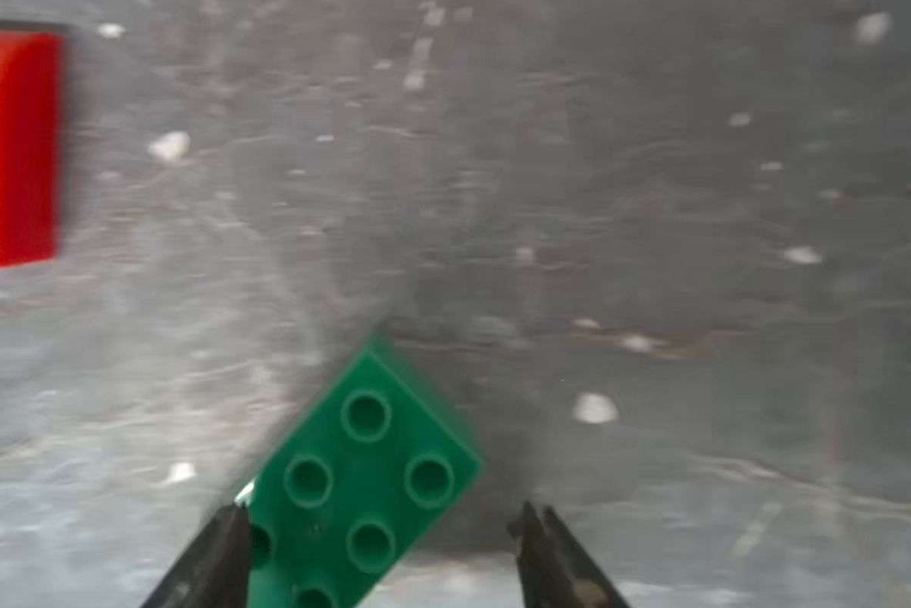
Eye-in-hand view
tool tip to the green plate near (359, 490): 9 millimetres.
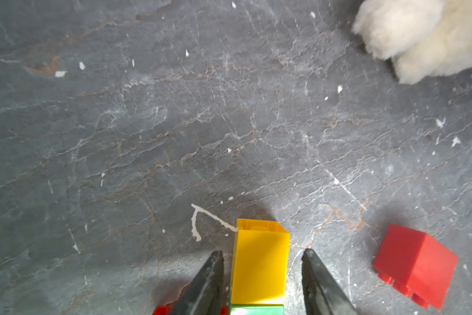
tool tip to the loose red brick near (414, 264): 113 millimetres.
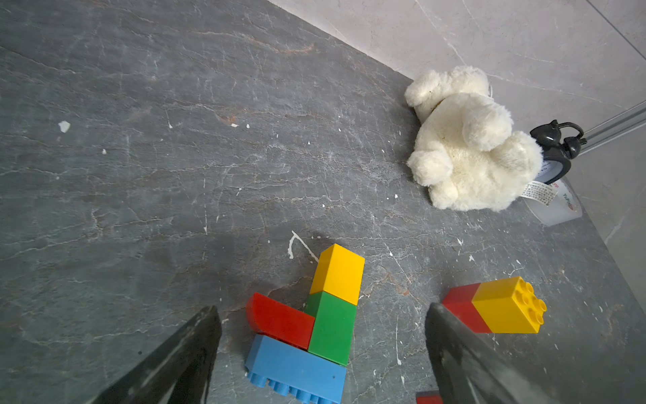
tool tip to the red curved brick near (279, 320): 73 millimetres.
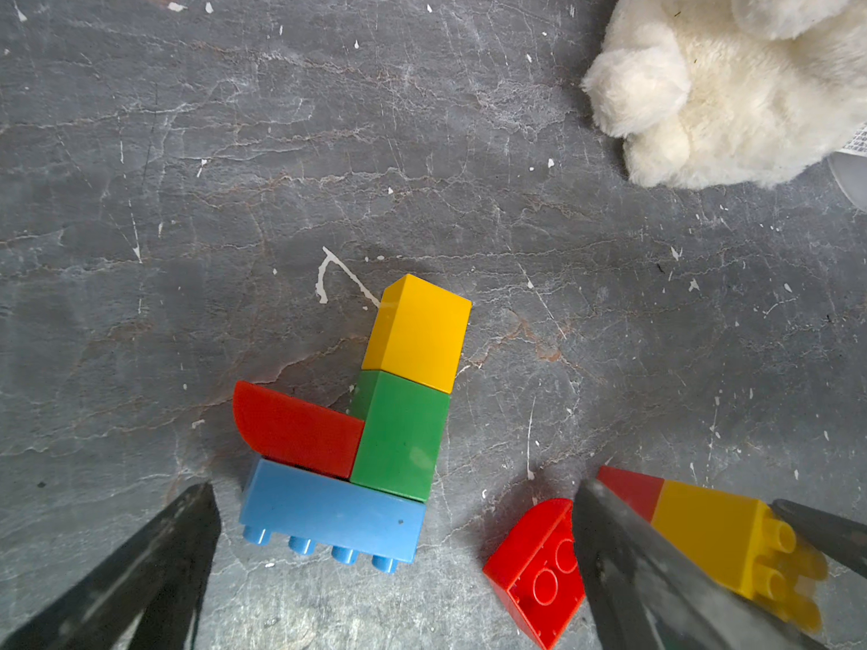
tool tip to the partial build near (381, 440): 48 millimetres.
